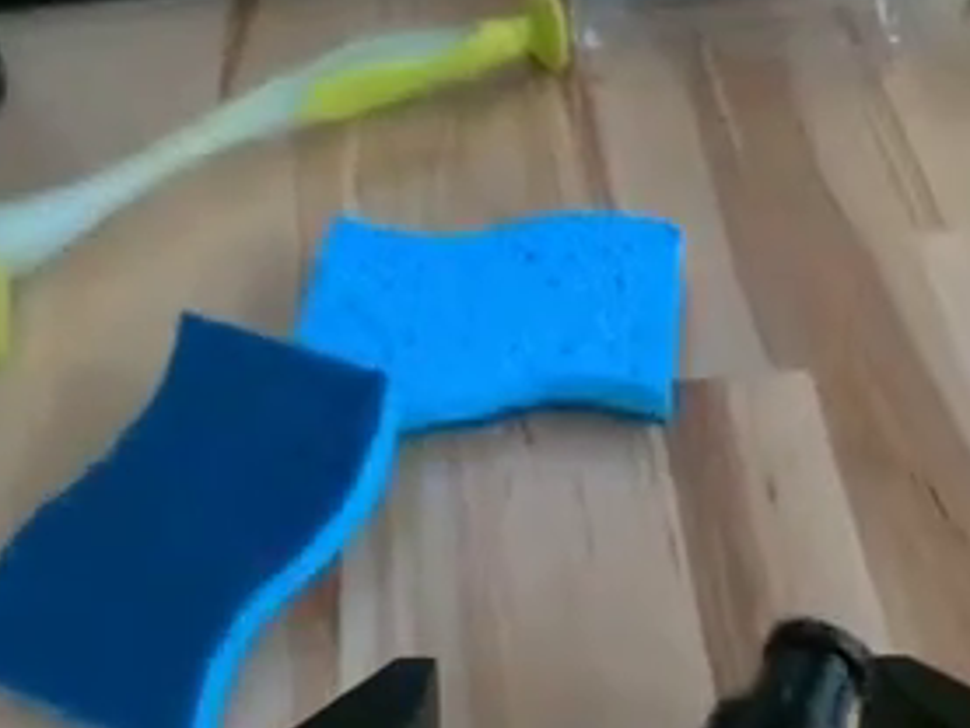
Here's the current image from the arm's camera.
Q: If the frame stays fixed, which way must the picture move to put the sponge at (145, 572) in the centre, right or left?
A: right
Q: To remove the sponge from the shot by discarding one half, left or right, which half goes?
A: left
